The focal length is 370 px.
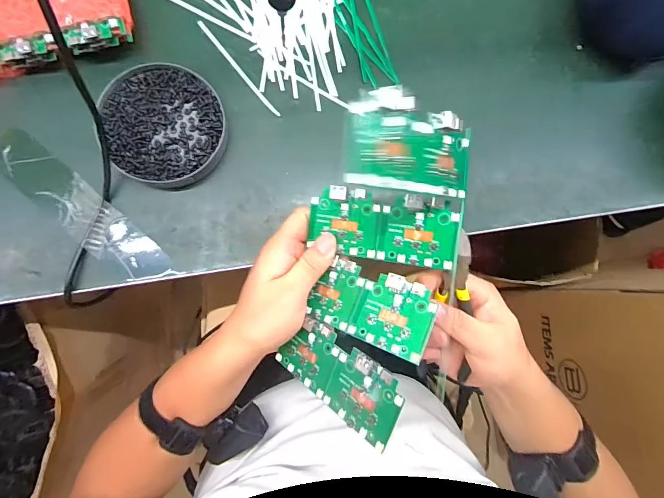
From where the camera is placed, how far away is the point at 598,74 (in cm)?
42.2

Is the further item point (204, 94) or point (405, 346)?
point (204, 94)

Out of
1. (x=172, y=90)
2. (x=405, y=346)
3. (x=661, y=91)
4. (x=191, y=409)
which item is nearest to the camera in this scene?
(x=405, y=346)

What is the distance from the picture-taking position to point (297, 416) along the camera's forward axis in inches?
14.98

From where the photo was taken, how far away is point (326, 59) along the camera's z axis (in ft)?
1.26

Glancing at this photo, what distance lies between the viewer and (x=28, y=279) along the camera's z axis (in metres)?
0.33

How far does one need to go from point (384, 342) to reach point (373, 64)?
0.950ft

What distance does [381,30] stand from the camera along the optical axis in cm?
39.6

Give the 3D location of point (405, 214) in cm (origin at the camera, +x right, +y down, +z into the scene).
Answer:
(5.7, -2.7, 28.5)

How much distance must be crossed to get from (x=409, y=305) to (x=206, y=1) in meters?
0.36

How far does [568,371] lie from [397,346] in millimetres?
681

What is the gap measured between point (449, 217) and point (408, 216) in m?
0.03

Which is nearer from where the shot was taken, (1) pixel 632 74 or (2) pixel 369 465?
(2) pixel 369 465

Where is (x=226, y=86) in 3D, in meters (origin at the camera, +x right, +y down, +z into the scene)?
(-0.105, -0.162, 0.367)

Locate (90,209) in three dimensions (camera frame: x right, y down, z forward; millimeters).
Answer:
(-225, -37, 344)

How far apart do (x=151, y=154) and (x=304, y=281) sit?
19.1 cm

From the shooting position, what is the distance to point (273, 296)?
10.92 inches

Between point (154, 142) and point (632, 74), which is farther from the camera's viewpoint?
point (632, 74)

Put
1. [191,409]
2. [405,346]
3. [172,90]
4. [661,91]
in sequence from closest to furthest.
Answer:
1. [405,346]
2. [191,409]
3. [172,90]
4. [661,91]

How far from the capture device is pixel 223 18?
374mm

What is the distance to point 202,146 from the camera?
0.35 metres

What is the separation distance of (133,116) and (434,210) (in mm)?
285

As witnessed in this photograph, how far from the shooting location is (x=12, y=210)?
1.082 ft
